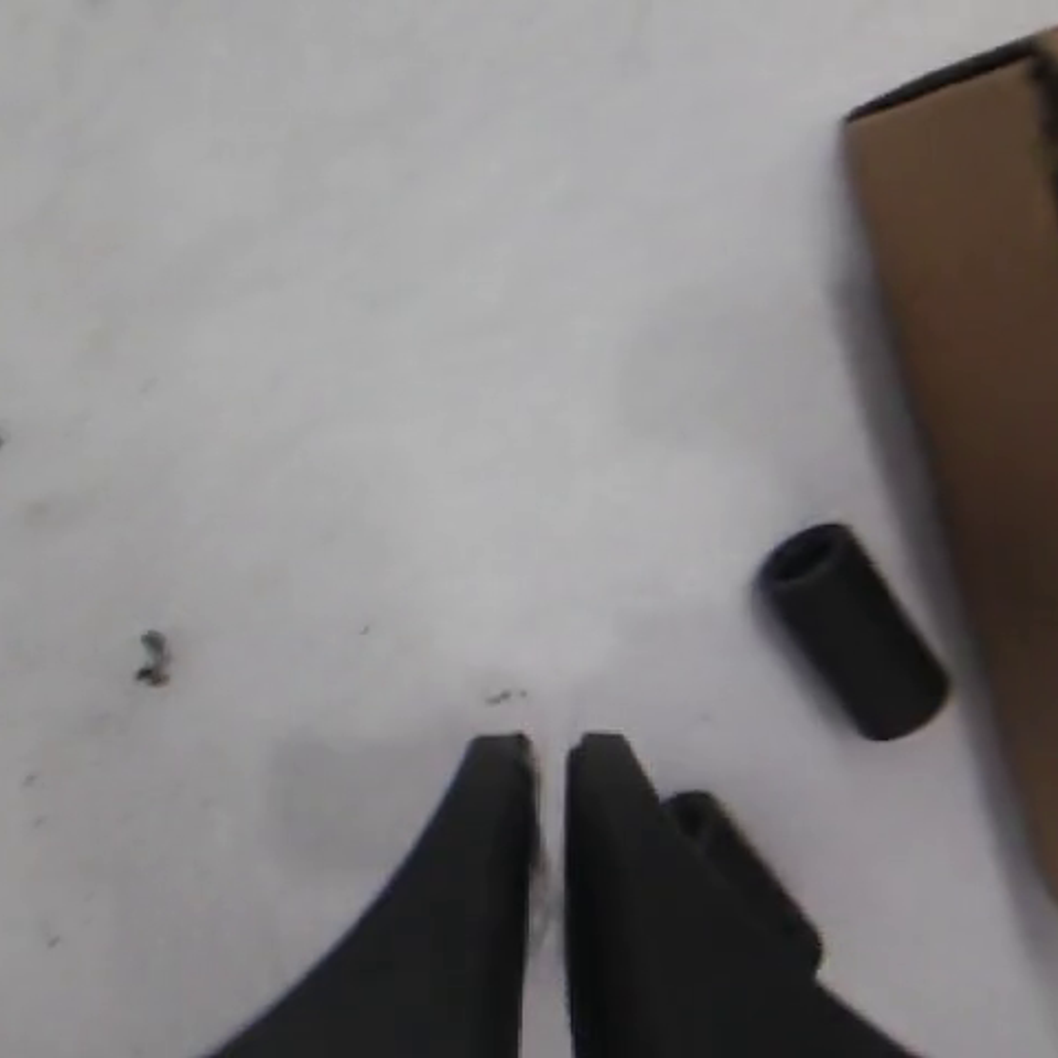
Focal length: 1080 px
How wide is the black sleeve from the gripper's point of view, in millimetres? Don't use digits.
Nineteen millimetres
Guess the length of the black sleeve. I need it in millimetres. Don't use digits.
Thirty-nine millimetres
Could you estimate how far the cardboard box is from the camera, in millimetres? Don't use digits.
One hundred seventy-five millimetres
